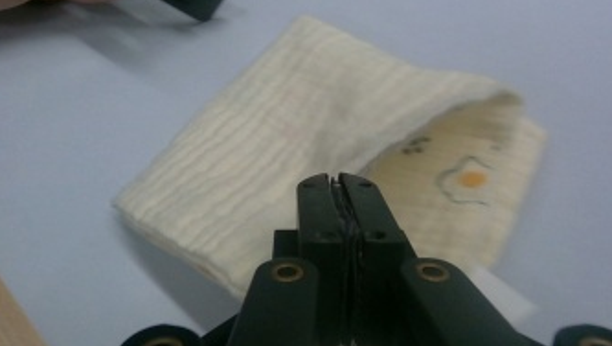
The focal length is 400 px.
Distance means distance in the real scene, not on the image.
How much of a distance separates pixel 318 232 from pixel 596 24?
25.4cm

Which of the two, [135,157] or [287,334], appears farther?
[135,157]

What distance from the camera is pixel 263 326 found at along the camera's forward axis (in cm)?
5.9

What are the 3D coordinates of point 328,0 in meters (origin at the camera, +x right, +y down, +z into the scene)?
(0.015, -0.116, 0.274)

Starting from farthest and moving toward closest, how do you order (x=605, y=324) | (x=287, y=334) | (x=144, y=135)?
(x=144, y=135) → (x=605, y=324) → (x=287, y=334)

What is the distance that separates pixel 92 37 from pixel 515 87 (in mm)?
266

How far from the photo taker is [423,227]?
0.17 meters

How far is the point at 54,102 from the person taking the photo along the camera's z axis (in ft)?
0.78

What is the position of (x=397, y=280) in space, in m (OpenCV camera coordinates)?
(0.017, 0.020, 0.074)

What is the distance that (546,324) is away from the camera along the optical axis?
0.16 m

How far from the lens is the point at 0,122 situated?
0.23m

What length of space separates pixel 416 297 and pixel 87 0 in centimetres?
29.2

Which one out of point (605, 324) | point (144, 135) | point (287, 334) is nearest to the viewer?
point (287, 334)

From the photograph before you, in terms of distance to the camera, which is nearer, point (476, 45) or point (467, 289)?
point (467, 289)

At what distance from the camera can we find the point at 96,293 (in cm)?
18.1

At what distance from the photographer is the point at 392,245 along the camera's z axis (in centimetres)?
7.8

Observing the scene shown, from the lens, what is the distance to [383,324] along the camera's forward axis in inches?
3.10

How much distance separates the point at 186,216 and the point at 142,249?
0.121ft

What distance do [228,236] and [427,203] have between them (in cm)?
8.9

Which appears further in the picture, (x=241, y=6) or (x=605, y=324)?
(x=241, y=6)

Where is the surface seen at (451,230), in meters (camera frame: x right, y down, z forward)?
(0.063, 0.025, 0.173)

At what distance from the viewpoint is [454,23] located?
0.26m

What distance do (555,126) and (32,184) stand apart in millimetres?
279
